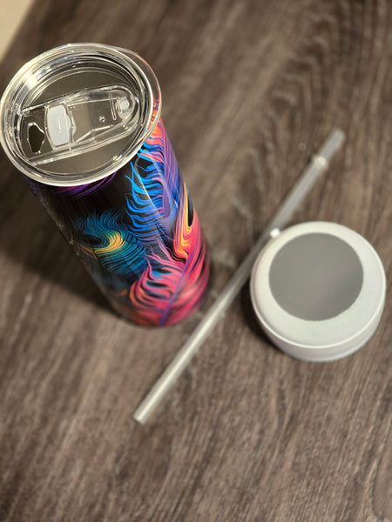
Query: So how far away from us is the spot at pixel (152, 344) in this picture? Use cm. No need to be exact. Reply in plain English.
Result: The camera is separated from the spot at pixel (152, 344) by 54 centimetres.
Query: Along the optical axis, what's the offset from the spot at pixel (84, 127) to the spot at pixel (209, 379)? Use cm. No need to be exact. Reply in plain English.
Result: Along the optical axis, the spot at pixel (209, 379) is offset behind the spot at pixel (84, 127) by 9 centimetres.
Query: how about the plastic straw at (238, 277), is it farther than 80 centimetres from the camera
Yes or no?
Result: No.
Query: Would you say the spot at pixel (302, 445) sits under 70 centimetres away from the camera? Yes or no?
Result: Yes.
